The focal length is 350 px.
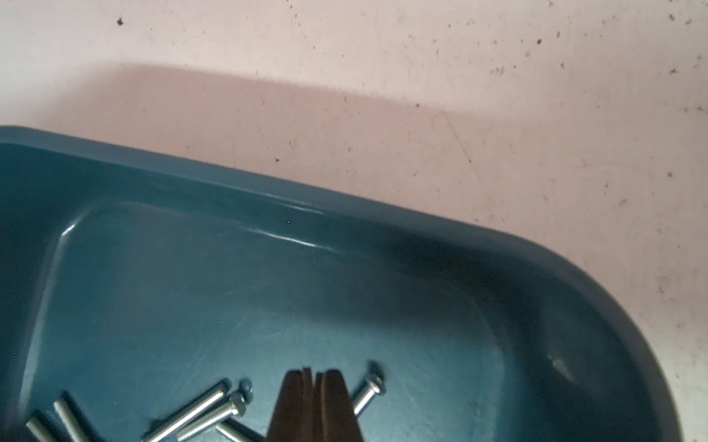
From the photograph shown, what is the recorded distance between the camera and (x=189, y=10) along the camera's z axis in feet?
0.561

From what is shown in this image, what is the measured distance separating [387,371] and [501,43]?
0.150 metres

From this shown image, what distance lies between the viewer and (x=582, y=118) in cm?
16.7

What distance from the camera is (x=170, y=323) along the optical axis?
163 mm

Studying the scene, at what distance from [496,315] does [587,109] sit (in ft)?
0.316

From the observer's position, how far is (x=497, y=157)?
16.7 centimetres

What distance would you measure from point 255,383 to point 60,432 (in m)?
0.097

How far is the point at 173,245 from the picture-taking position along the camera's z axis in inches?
6.44

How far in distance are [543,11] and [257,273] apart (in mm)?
177

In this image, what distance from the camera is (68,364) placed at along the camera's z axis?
6.43 inches

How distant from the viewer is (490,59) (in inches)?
6.62

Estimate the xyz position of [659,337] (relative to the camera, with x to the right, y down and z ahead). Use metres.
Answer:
(0.125, 0.044, 0.163)

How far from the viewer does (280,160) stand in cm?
16.8

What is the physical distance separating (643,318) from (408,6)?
0.542ft

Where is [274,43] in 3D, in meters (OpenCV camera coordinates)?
(-0.041, -0.084, 0.170)

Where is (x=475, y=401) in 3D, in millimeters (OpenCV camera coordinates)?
(49, 69, 159)

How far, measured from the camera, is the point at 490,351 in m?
0.159

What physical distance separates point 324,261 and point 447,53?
109 millimetres
